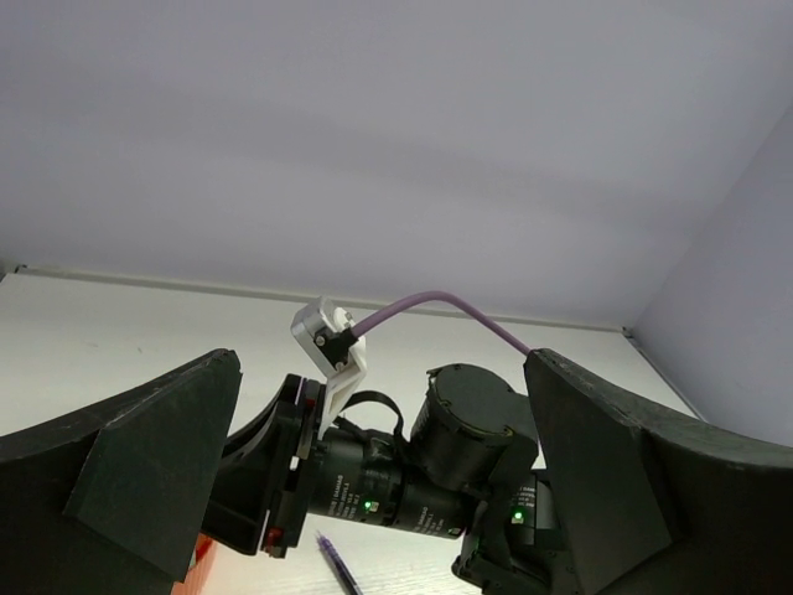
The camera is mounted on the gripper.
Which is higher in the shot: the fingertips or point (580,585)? the fingertips
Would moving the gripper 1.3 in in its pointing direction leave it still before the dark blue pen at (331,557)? no
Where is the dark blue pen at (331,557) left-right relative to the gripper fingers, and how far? 2.4 in to the left
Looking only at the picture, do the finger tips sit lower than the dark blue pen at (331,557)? no
